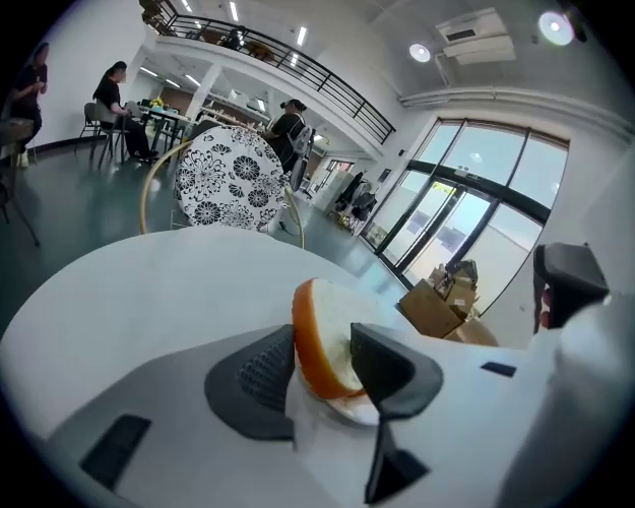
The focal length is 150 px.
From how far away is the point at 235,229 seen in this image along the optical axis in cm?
51.3

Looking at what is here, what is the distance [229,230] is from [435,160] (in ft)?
14.42

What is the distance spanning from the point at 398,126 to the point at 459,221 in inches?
140.74

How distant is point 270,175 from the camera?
1.782ft

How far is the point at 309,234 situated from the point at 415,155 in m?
3.59

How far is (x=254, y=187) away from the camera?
0.53 m

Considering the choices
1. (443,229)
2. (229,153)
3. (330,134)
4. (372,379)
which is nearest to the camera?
(372,379)

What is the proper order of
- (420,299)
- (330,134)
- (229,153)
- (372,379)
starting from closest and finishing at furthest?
(372,379) < (229,153) < (420,299) < (330,134)

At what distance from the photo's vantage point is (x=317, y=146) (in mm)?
5414

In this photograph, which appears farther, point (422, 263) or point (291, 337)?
point (422, 263)

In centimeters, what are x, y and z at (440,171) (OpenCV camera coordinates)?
(274.0, -184.7, 260.2)

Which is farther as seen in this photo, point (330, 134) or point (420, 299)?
point (330, 134)

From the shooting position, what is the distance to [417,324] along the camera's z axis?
5.473 feet

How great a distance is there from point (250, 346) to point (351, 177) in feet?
15.79

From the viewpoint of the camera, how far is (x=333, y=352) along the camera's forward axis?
0.08 meters

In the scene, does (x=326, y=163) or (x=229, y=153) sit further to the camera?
(x=326, y=163)

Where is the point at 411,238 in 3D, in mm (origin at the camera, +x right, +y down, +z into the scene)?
(2050, -338, 3000)

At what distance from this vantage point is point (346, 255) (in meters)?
2.64

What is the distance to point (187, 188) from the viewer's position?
336mm

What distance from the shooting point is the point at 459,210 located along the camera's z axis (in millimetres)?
2238

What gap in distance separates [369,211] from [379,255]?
1.10 meters

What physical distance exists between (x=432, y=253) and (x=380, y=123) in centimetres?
403.0

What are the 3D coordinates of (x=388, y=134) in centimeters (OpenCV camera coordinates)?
(219.2, -370.2, 374.8)
